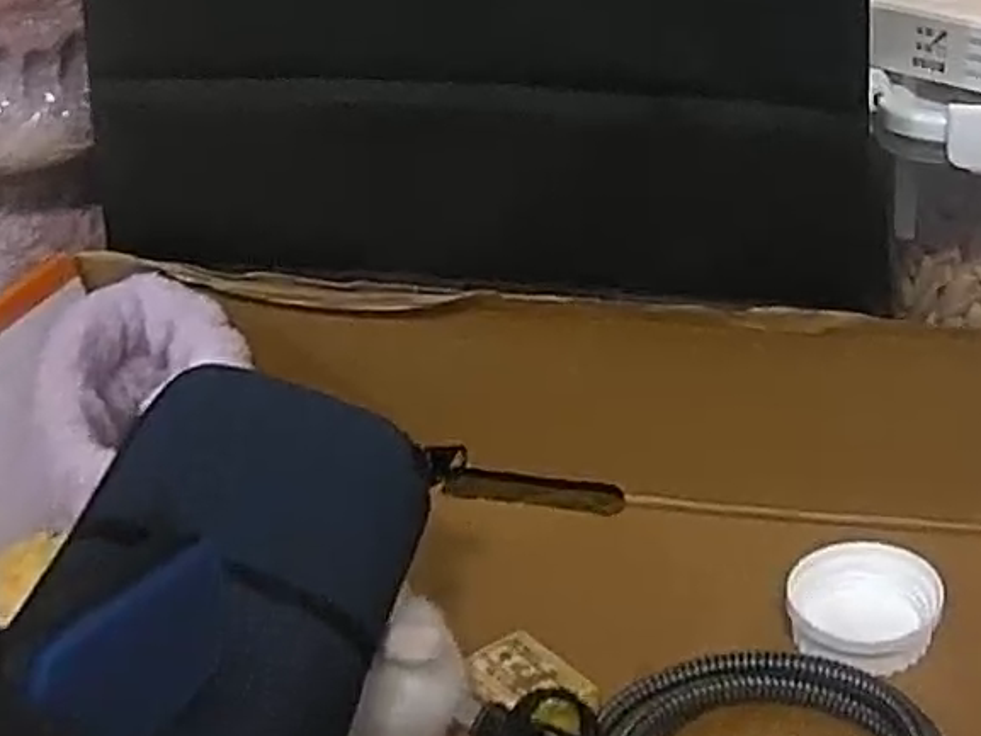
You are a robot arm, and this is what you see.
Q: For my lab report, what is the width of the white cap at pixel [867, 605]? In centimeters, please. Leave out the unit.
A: 4.1
